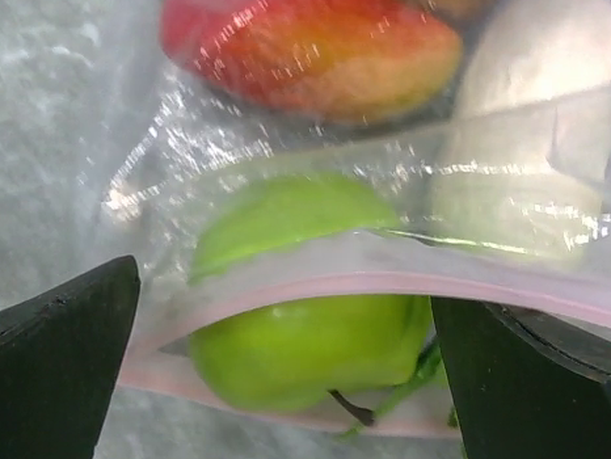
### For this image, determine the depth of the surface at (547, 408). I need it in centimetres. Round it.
8 centimetres

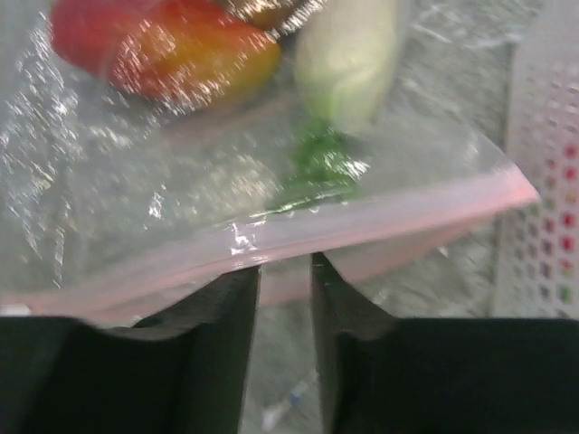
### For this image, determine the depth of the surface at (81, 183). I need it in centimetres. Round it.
19 centimetres

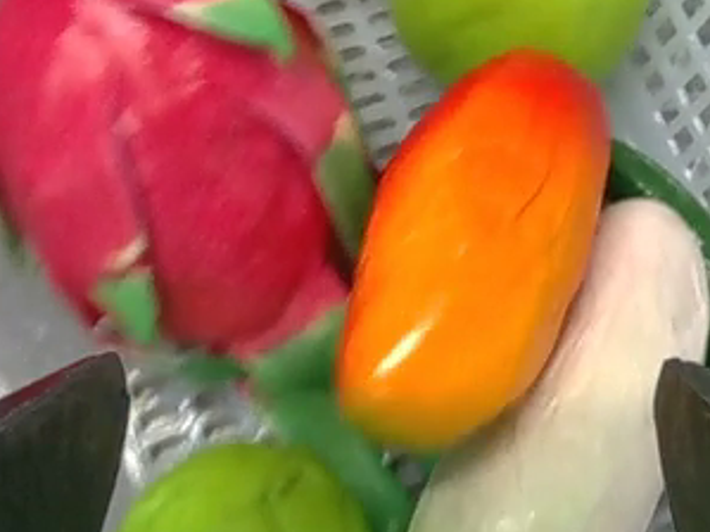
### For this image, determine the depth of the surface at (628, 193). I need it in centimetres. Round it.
28 centimetres

